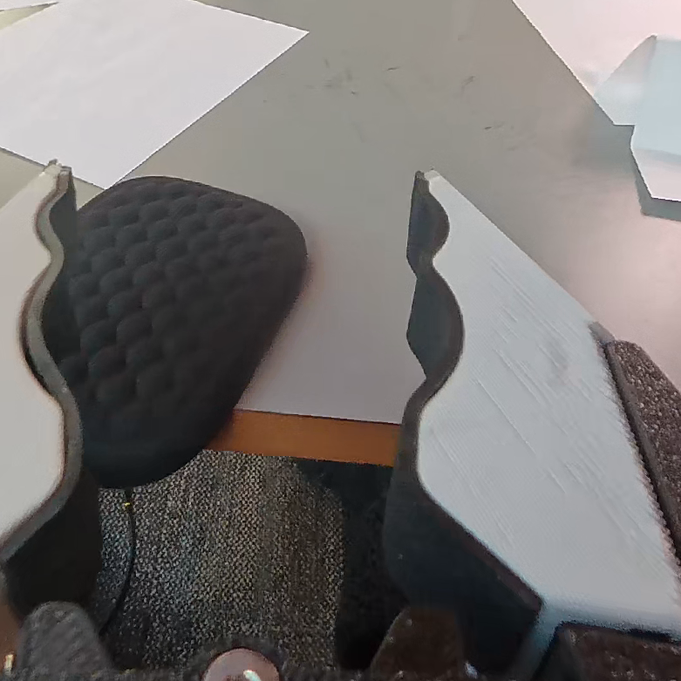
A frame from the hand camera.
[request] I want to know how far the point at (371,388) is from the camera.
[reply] 12.7 inches
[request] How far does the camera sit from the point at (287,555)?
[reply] 39.6 inches
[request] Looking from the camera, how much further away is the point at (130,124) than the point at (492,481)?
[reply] 14.5 inches
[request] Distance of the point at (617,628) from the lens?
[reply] 2.7 inches
